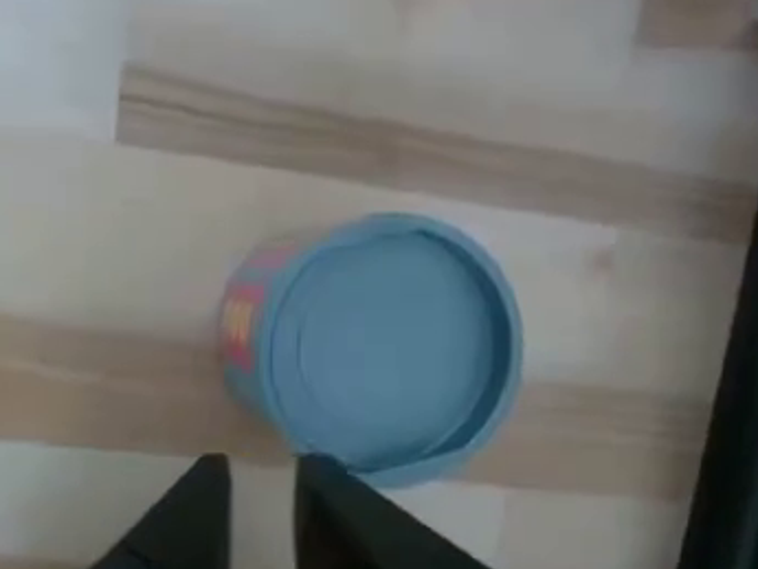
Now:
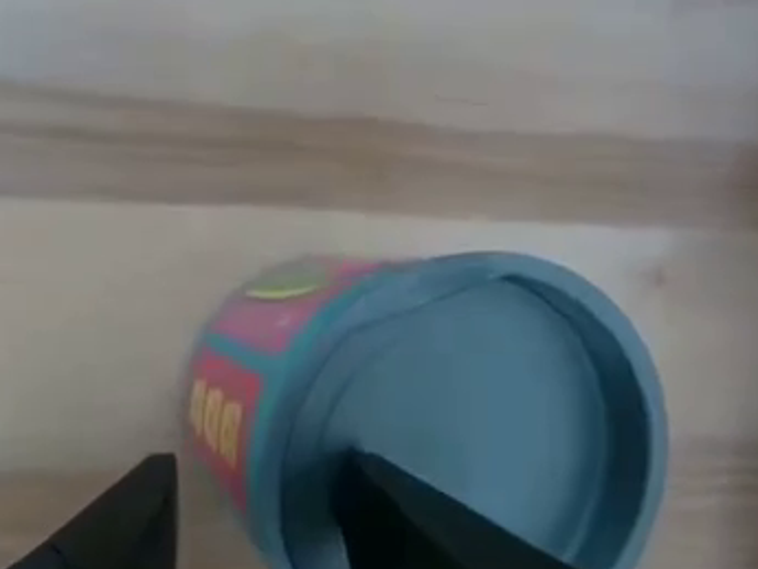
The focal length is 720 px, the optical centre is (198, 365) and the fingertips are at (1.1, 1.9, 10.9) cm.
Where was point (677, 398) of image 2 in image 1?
[616, 357]
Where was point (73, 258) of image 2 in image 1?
[180, 193]
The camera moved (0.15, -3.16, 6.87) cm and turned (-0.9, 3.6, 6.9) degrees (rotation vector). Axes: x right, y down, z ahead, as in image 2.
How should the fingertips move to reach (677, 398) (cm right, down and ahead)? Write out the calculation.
In image 1: (616, 357)
Lens distortion: small
With the camera's turn undone = (616, 357) rotated by (0.9, -3.6, -6.9) degrees = (554, 300)
Shift in x = 554 − 677 = -123 px
Pixels from centre = 554 − 198 = 356 px
Depth = (focal length × move right − pixels from centre × move ahead) / shift = (720 × 0.15 − 356 × 6.87) / (-123) = (108 − 2445.72) / (-123) = -2337.72 / (-123) = 19.0 cm
Right of the camera ≈ 12.8 cm
Down from the camera ≈ 0.9 cm
Offset = (right, down, depth) − fingertips = (12.8, 0.9, 19.0) − (1.1, 1.9, 10.9) = (11.7, -1.0, 8.1) cm
Would the fingertips close on that exact spot? no
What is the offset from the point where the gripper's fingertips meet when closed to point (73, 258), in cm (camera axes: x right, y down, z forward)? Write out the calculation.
In image 1: (180, 193)
Lens distortion: small
With the camera's turn undone = (180, 193) rotated by (0.9, -3.6, -6.9) degrees = (113, 186)
Shift in y = 186 − 258 = -72 px
Pixels from centre = 186 − 365 = -179 px
Depth = (focal length × move down − pixels from centre × move ahead) / shift = (720 × (-3.16) − (-179) × 6.87) / (-72) = (-2275.2 − (-1229.73)) / (-72) = -1045.47 / (-72) = 14.5 cm
Right of the camera = (x − centre x) × depth / focal length = (73 − 198) × 14.5 / 720 = -2.5 cm
Down from the camera = (y − centre y) × depth / focal length = (258 − 365) × 14.5 / 720 = -2.2 cm
Offset = (right, down, depth) − fingertips = (-2.5, -2.2, 14.5) − (1.1, 1.9, 10.9) = (-3.6, -4.1, 3.6) cm
Would the fingertips close on that exact spot? no
